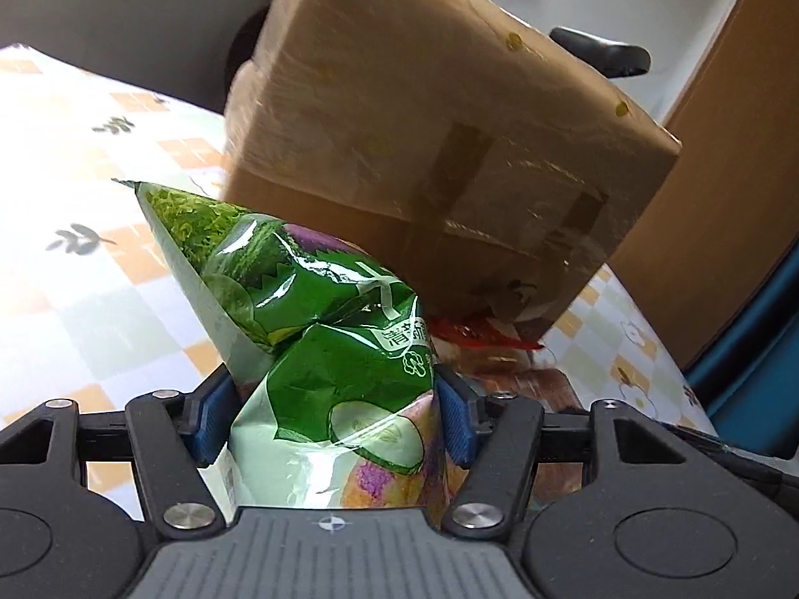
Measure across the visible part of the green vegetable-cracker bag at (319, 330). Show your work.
Actual size ≈ 5.4 cm
Endpoints: (224, 361), (417, 299)
Apparent size = √((417 − 224)² + (361 − 299)²) = 203 px
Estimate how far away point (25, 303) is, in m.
0.242
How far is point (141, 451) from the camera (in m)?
0.076
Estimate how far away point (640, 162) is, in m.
0.293
